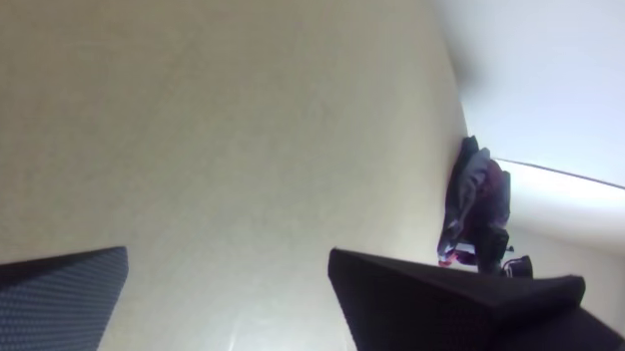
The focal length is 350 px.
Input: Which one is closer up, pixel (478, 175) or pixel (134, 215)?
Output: Pixel (134, 215).
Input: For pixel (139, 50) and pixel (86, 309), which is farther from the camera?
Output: Pixel (139, 50).
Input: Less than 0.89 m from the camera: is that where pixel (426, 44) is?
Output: Yes.
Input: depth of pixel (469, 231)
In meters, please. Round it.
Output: 0.78 m.
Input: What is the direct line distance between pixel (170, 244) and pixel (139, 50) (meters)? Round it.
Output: 0.11 m.
